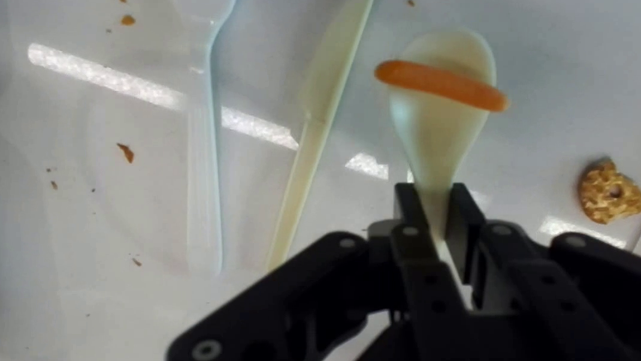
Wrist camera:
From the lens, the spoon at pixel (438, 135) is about 15.3 centimeters away.
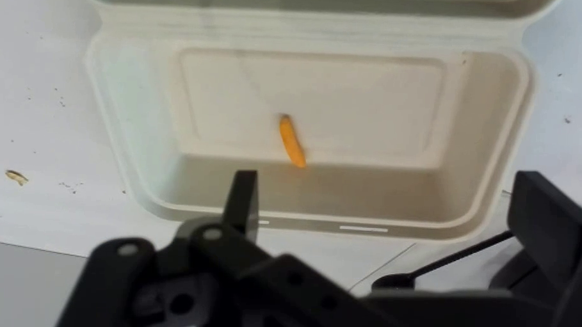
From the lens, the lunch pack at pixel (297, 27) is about 22.3 centimeters away.
